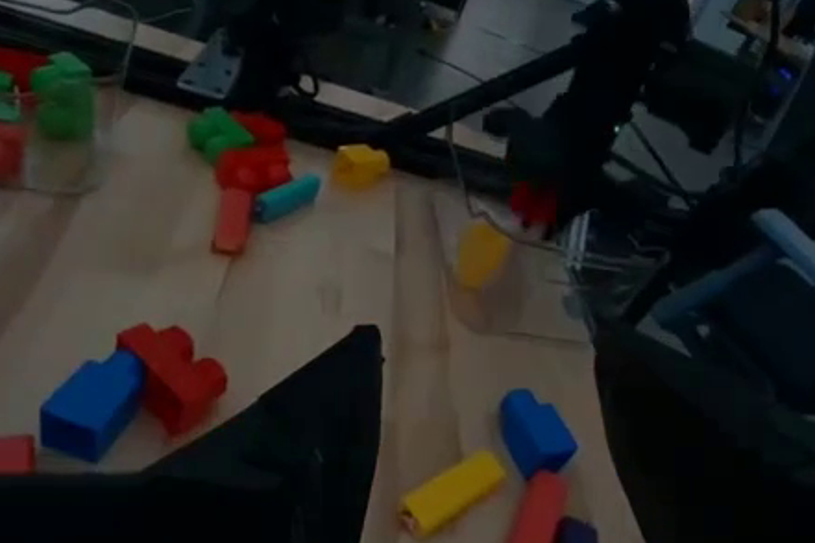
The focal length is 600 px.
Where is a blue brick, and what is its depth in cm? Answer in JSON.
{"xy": [91, 407], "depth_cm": 30.9}
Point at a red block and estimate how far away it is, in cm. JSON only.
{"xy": [4, 453], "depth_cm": 29.3}
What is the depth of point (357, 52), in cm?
319.7
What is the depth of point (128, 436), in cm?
33.6
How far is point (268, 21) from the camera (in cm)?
61.3
